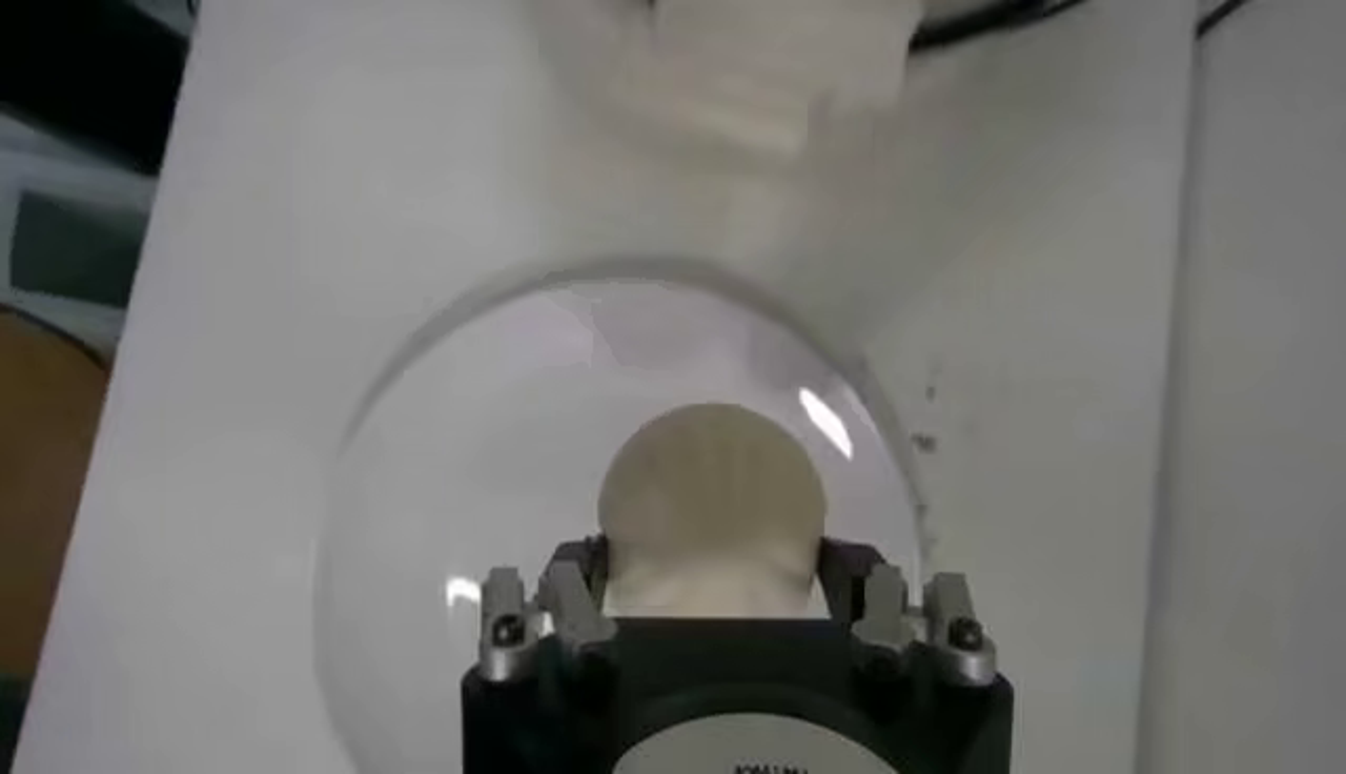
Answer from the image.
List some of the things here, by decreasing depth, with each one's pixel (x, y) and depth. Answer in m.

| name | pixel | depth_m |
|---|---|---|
| brown round object | [51, 392] | 1.041 |
| white object | [335, 177] | 0.386 |
| white object | [499, 442] | 0.371 |

